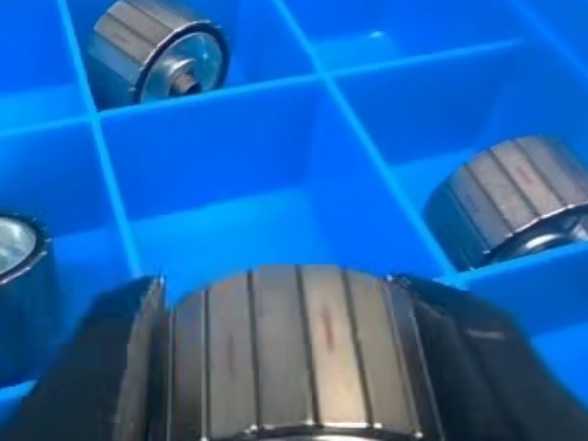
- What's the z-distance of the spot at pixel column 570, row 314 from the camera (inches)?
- Looks like 5.7 in.
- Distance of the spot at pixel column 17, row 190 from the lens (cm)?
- About 13.3 cm.
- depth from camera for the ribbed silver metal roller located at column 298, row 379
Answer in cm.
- Estimated at 7.3 cm.
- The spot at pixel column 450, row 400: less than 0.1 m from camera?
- Yes.
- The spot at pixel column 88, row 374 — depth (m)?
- 0.071 m.
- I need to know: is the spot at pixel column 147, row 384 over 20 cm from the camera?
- No.
